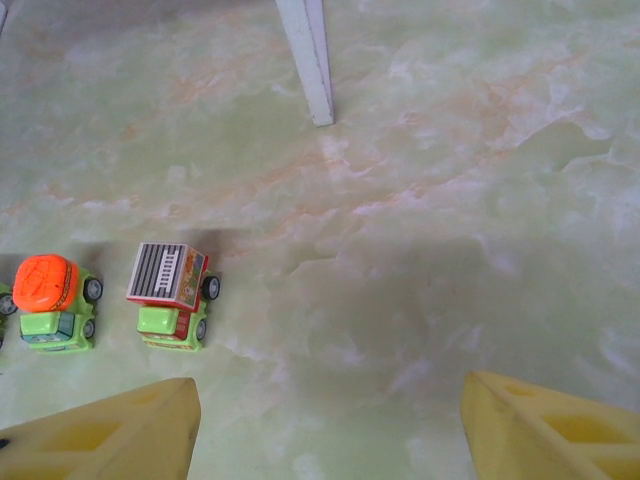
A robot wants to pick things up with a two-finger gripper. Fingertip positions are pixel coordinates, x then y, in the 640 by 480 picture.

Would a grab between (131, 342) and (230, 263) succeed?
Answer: Yes

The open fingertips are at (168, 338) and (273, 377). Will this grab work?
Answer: No

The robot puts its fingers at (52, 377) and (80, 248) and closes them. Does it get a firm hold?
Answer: Yes

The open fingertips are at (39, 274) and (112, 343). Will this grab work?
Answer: Yes

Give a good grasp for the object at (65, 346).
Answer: [[50, 367], [85, 257]]

